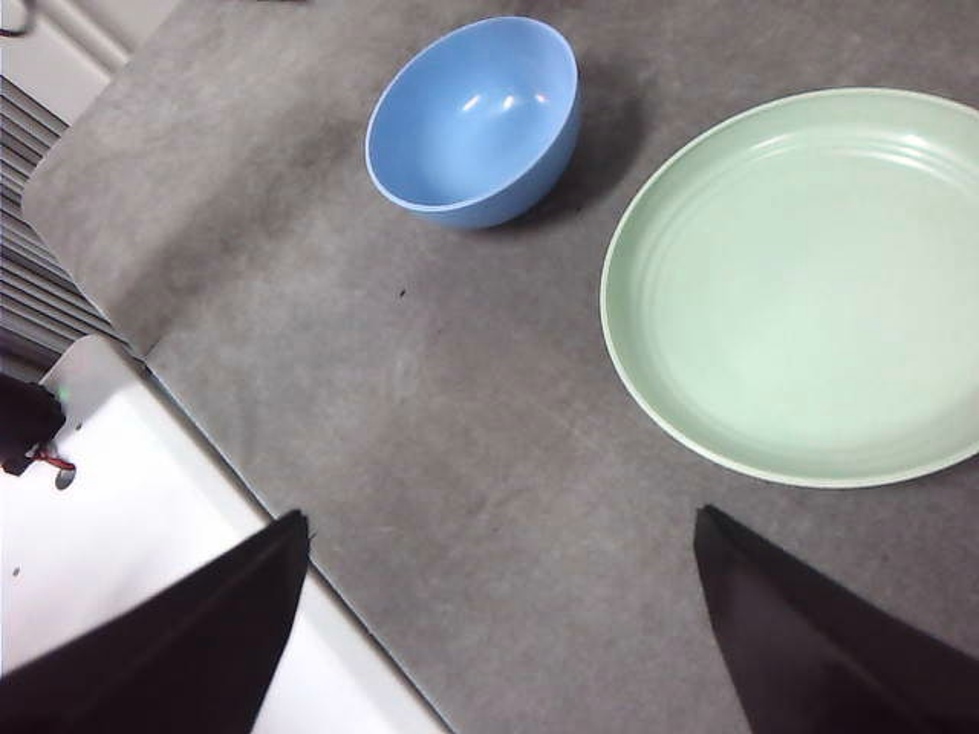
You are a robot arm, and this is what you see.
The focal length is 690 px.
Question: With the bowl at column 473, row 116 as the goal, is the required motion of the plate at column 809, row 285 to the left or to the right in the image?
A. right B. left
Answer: B.

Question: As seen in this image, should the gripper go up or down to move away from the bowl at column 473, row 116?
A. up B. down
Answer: B.

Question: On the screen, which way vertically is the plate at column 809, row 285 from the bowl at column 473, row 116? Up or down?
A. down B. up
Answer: A.

